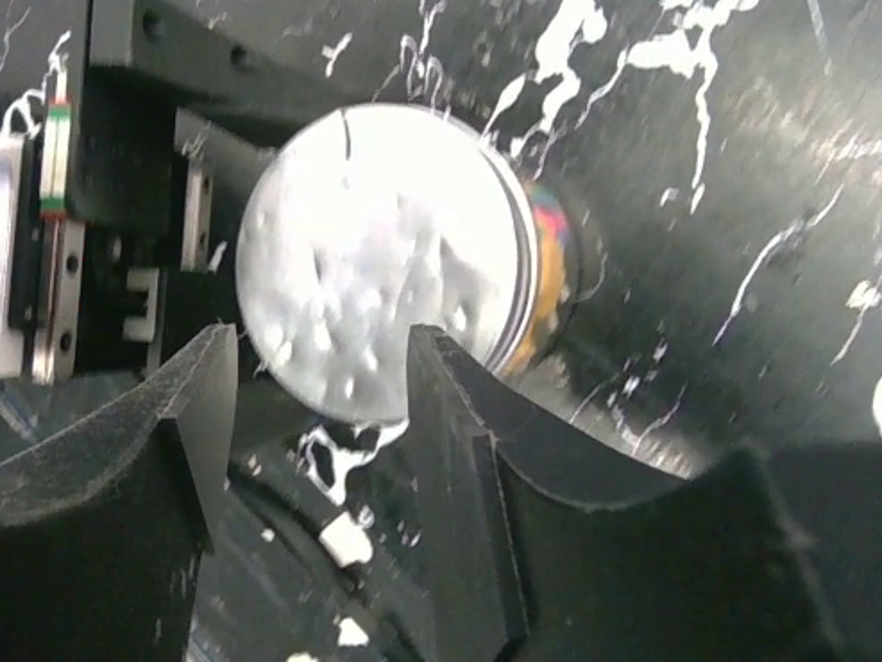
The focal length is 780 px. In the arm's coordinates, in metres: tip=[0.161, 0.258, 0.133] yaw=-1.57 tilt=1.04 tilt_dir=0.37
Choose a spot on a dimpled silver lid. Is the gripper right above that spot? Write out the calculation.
Dimpled silver lid: at (378, 246)
Where the gripper would land: (511, 317)
Offset right in the image: about -0.012 m
Offset up in the image: about 0.021 m
Image right, in the arm's axes = (cos(yaw), sin(yaw)) = (cos(-1.57), sin(-1.57)) = (0.001, -1.000)
Image up, in the arm's axes = (-sin(yaw), cos(yaw)) = (1.000, 0.001)
Move = offset right * image right + offset up * image up = -0.012 * (0.001, -1.000) + 0.021 * (1.000, 0.001) = (0.021, 0.012) m
Goal = tip + move = (0.161, 0.258) + (0.021, 0.012) = (0.182, 0.270) m
Length of the move = sqrt(0.021^2 + 0.012^2) = 0.024 m
Lined up (within 0.02 m)? 0.024 >= 0.02, so no
